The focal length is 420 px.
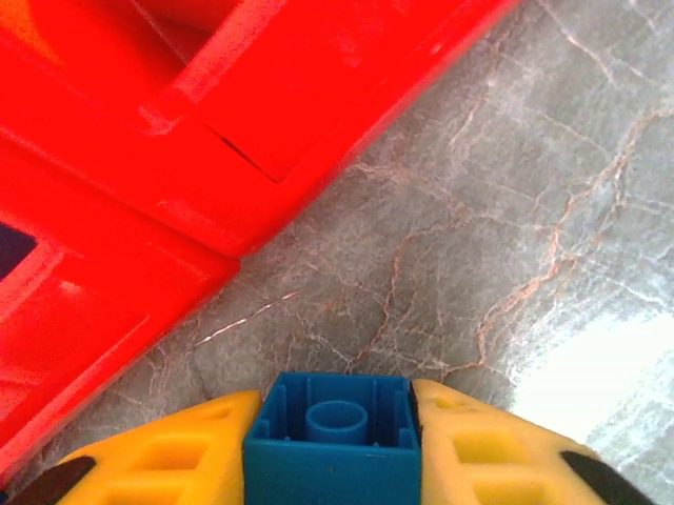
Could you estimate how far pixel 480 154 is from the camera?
0.092 metres

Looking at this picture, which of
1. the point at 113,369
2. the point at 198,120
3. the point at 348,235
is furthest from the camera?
the point at 348,235

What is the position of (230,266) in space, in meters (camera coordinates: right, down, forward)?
(-0.018, 0.002, 0.073)

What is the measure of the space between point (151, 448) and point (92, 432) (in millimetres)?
71

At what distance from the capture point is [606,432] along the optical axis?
9.4 centimetres

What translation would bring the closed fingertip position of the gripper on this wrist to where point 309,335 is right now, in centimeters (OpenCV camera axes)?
(-0.7, -1.4, 1.1)

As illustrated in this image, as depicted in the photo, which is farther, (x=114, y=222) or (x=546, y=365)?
(x=546, y=365)

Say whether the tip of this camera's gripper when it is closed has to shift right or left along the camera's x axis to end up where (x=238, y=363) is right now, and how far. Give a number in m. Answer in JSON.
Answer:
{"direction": "left", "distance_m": 0.026}

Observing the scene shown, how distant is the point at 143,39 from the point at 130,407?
96 mm

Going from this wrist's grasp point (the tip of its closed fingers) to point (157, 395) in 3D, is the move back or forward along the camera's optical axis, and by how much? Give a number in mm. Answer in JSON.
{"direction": "forward", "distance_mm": 21}

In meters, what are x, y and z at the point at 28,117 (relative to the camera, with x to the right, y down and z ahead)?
(-0.034, -0.015, 0.047)

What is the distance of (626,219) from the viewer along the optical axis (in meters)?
0.088

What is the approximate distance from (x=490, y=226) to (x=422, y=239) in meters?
0.015

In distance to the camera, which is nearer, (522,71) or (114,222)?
(114,222)

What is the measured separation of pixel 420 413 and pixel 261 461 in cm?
2.9

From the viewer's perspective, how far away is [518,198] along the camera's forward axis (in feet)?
0.302

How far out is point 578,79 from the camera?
87mm

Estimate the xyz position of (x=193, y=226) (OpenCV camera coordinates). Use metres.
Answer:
(-0.021, -0.004, 0.063)

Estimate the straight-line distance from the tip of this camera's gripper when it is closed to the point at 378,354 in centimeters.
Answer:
1.7

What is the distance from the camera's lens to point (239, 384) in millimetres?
110

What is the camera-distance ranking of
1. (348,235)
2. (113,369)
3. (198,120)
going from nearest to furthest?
(198,120) < (113,369) < (348,235)

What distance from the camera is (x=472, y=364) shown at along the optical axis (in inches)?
3.86

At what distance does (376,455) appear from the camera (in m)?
0.067

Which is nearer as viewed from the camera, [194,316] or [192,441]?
[192,441]

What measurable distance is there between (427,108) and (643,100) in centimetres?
4.4

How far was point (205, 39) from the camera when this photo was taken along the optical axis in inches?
3.84
